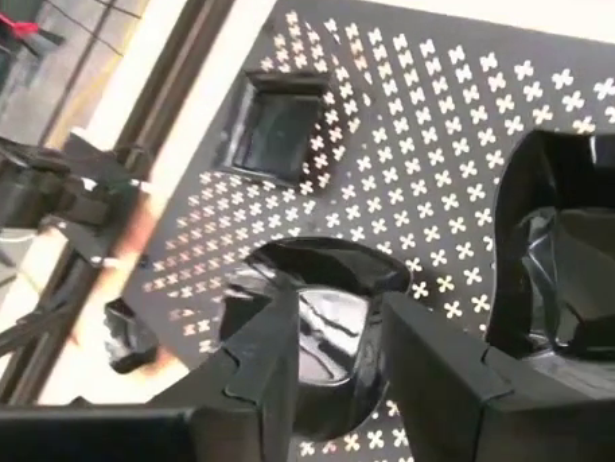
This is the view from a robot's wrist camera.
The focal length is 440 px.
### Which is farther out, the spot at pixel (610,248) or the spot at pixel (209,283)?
Looks like the spot at pixel (209,283).

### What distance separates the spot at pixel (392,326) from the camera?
I'd say 9.3 centimetres.

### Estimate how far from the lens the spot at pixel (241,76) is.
Maybe 27.5 centimetres.

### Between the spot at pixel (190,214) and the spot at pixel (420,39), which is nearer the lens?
The spot at pixel (420,39) is closer.

